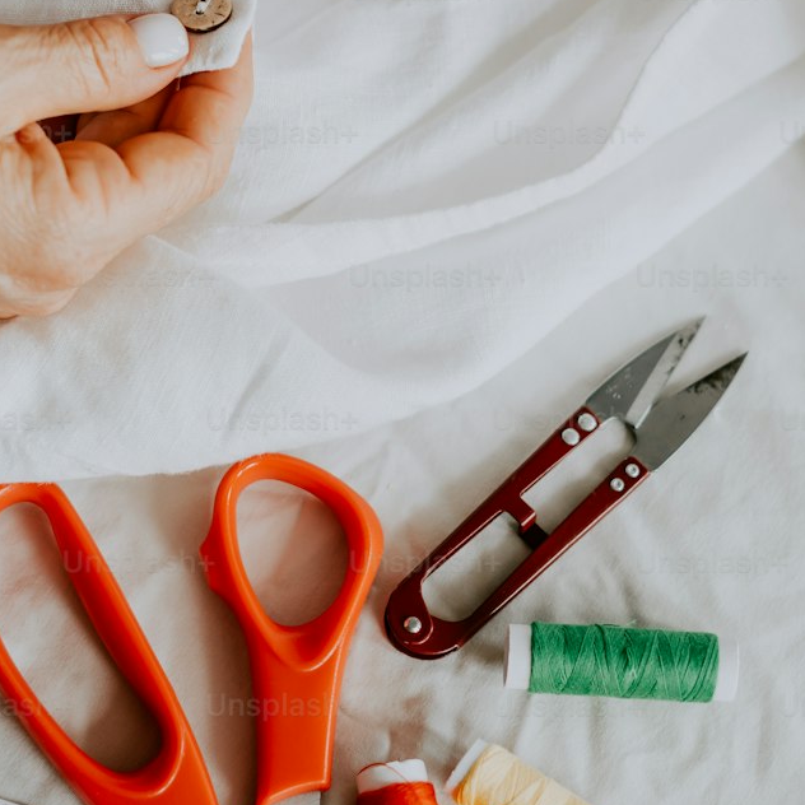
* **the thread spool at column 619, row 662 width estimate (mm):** 15
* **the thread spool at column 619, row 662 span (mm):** 52
